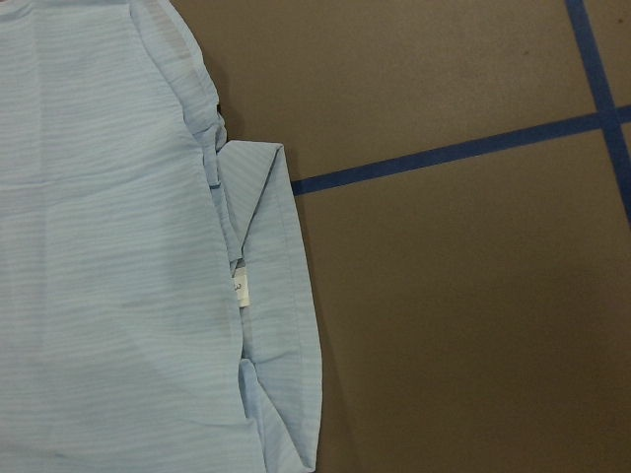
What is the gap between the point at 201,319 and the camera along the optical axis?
29.7 centimetres

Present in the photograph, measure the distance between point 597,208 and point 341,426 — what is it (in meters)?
0.19

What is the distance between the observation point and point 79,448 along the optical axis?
30.0cm

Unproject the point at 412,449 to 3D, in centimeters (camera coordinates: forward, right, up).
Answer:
(25.7, 5.4, -12.1)

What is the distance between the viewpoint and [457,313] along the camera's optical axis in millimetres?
263

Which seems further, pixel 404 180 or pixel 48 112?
pixel 48 112

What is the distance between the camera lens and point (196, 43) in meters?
0.34

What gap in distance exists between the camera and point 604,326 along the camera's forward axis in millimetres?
245

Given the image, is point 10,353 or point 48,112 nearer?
point 10,353

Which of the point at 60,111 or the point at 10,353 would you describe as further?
the point at 60,111

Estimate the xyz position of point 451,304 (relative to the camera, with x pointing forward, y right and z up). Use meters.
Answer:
(0.265, 0.078, -0.041)

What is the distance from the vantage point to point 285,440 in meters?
0.26

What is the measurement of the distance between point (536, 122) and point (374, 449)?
0.21m

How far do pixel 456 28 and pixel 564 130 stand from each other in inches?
3.67

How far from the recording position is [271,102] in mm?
313

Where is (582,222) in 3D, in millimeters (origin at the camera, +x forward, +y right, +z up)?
(256, 149, 7)

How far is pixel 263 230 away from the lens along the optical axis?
0.30 metres

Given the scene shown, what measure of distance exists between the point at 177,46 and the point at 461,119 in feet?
0.70

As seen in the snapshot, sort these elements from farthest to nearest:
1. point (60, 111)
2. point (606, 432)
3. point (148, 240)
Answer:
point (60, 111), point (148, 240), point (606, 432)

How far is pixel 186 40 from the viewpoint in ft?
1.11

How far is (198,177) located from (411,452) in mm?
215

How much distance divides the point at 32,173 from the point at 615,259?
39.6cm

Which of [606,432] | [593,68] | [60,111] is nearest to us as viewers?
[606,432]
